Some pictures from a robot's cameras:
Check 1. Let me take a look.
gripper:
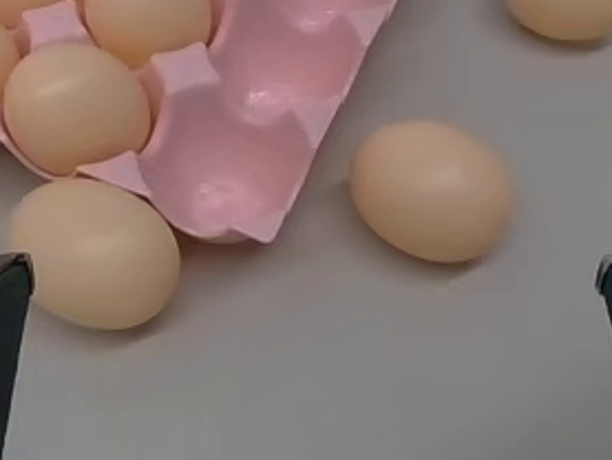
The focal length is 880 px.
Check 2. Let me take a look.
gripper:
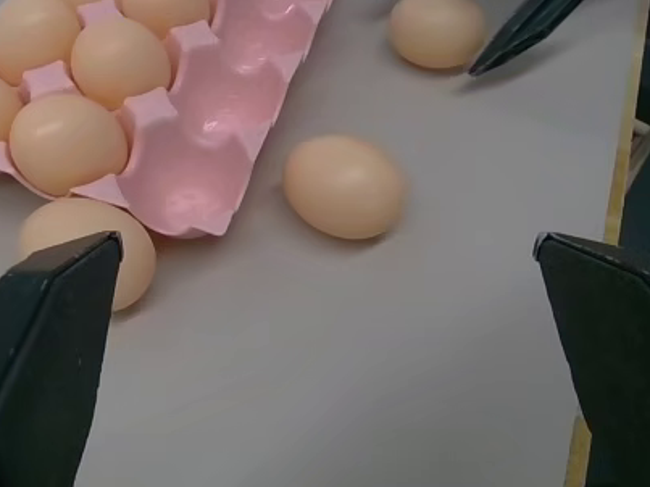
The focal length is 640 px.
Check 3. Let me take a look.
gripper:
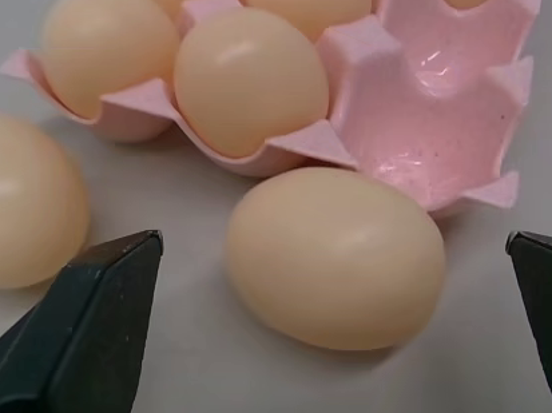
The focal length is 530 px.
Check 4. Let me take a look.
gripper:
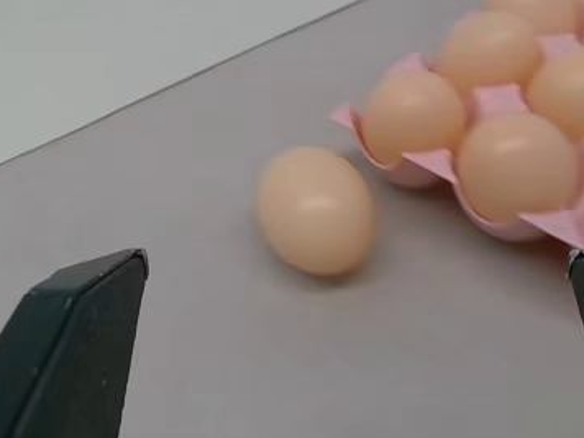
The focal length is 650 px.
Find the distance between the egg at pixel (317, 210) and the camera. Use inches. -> approximately 7.9 inches
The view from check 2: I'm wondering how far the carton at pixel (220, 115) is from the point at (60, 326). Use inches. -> approximately 8.0 inches
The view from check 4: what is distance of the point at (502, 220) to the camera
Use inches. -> approximately 8.0 inches
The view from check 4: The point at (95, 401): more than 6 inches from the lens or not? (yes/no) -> no
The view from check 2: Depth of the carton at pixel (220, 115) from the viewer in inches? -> approximately 10.5 inches
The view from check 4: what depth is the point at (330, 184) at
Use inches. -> approximately 8.1 inches
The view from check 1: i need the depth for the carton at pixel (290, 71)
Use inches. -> approximately 11.2 inches
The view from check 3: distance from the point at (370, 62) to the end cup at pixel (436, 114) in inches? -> approximately 0.9 inches
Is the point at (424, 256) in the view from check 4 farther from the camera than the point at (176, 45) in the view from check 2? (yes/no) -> no
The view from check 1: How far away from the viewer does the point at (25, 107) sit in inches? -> approximately 9.0 inches
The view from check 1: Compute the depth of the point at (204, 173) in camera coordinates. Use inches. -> approximately 10.0 inches
